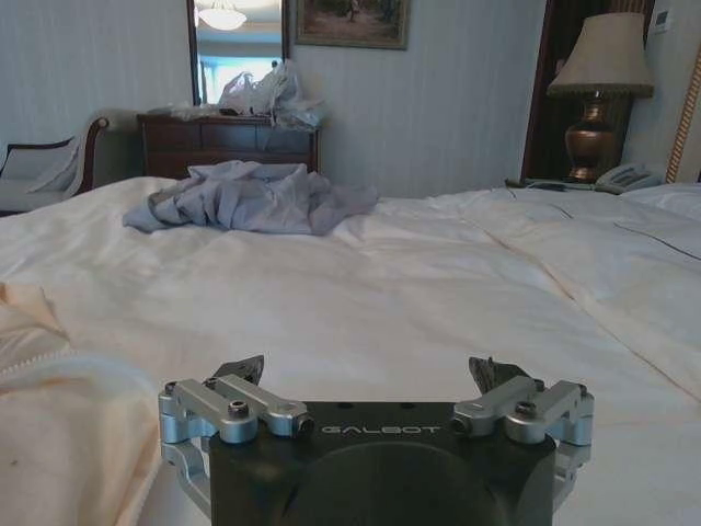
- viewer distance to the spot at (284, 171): 1.04 m
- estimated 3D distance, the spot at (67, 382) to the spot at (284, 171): 0.78 m
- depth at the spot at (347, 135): 3.23 m
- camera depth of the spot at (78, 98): 3.13 m
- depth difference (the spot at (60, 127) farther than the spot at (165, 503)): 2.94 m
